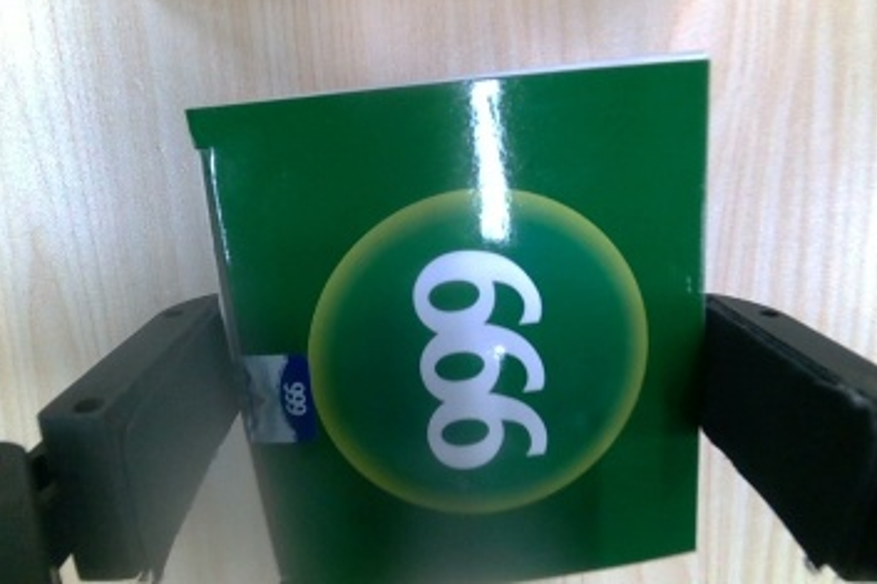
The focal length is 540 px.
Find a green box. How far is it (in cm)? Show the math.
Position in the image: (460, 217)
Opposite edges: (245, 353), (702, 308)
Span in the image = √((702 − 245)² + (353 − 308)²) = 459 px
Physical span ≈ 6.9 cm
Depth = focal length × physical span / span in the image = 540 × 6.9 / 459 = 8.1 cm
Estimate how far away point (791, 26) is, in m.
0.152
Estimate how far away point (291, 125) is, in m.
0.071
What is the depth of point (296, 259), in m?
0.075
